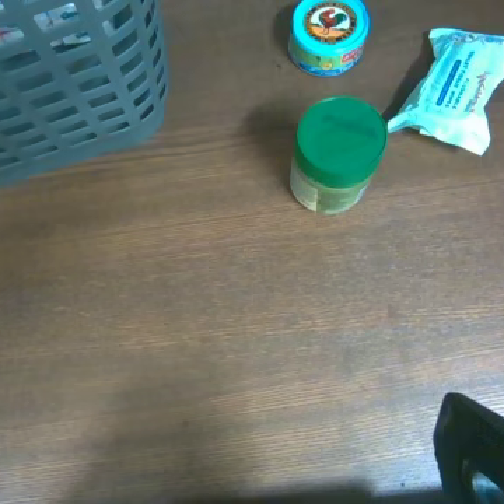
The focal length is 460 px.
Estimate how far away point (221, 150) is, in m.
0.439
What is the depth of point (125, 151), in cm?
45.1
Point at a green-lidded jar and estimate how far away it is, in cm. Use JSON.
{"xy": [340, 137], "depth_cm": 33.7}
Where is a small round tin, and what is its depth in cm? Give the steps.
Location: (331, 23)
Edges: (290, 38), (366, 38)
Size in pixels = 366 - 290 = 76 px
Actual size ~ 6.9 cm
Distance = focal length * actual size / size in pixels = 460 * 6.9 / 76 = 41.8 cm
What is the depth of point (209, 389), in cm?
37.7
